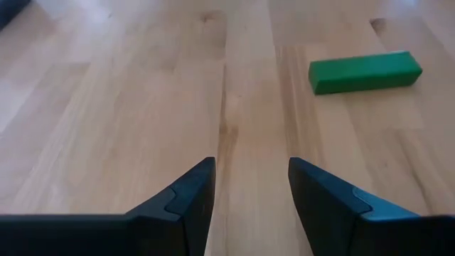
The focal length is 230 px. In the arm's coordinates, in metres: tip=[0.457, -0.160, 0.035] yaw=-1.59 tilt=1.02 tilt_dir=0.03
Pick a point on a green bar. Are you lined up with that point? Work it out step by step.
Green bar: at (387, 70)
Going straight down, the gripper lands at: (250, 200)
Gap right in the image ≈ 0.104 m
Gap up in the image ≈ 0.085 m
Image right, in the arm's axes = (cos(yaw), sin(yaw)) = (cos(-1.59), sin(-1.59)) = (-0.019, -1.000)
Image up, in the arm's axes = (-sin(yaw), cos(yaw)) = (1.000, -0.019)
Move = gap right * image right + gap up * image up = 0.104 * (-0.019, -1.000) + 0.085 * (1.000, -0.019) = (0.083, -0.106) m
New position = tip + move = (0.457, -0.160) + (0.083, -0.106) = (0.540, -0.266) m
Distance to move = sqrt(0.083^2 + (-0.106)^2) = 0.135 m
Lined up (within 0.02 m)? 0.135 >= 0.02, so no
